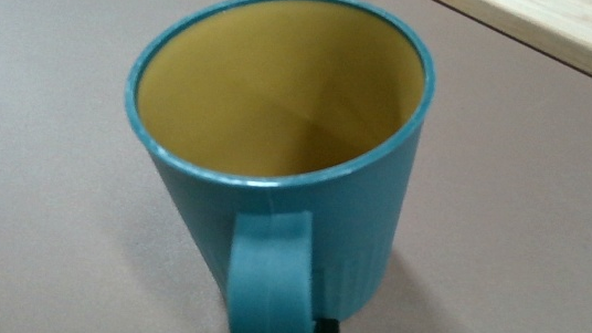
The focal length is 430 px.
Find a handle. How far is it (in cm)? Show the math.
Location: (268, 287)
Endpoints: (228, 306), (312, 304)
Apparent span = √((312 − 228)² + (306 − 304)²) = 84 px
True span ≈ 1.7 cm
Distance = focal length × true span ÷ apparent span = 430 × 1.7 ÷ 84 = 8.7 cm
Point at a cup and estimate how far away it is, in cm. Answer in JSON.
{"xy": [276, 107], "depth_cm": 15.8}
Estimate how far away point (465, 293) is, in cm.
17.7
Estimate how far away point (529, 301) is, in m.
0.175
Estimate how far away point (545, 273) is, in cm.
18.2
